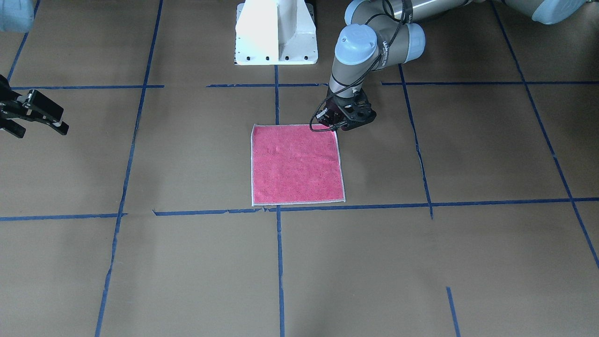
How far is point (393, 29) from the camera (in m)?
0.662
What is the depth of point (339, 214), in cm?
83.8
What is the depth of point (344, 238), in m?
0.811
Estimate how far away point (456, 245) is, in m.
0.815
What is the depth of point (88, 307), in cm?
72.2
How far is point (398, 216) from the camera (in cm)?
84.3
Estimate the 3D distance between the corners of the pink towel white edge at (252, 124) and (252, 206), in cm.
24.1
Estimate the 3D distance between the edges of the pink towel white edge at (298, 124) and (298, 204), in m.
0.238
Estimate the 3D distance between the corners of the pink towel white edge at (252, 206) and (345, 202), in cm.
24.2
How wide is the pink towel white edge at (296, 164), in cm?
24.9
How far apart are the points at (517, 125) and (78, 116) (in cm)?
128.9
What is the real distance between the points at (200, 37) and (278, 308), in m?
0.868
